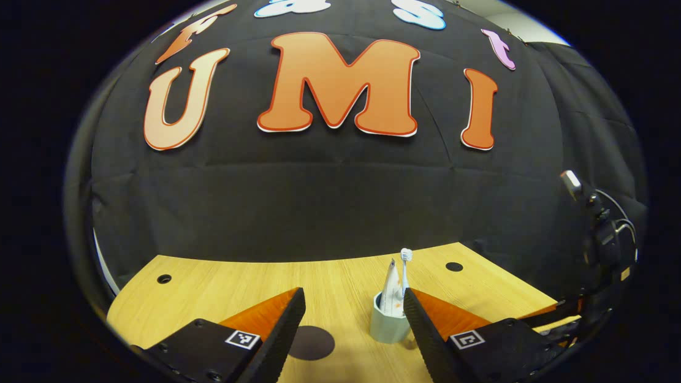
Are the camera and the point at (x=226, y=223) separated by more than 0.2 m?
yes

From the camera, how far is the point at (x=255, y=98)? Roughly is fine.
0.37 m

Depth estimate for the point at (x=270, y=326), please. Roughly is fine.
0.08 m

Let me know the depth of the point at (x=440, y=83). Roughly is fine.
0.42 m

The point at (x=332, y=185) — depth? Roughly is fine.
0.46 m

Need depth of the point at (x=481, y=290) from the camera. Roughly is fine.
0.33 m

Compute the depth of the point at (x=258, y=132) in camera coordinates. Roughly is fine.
0.40 m

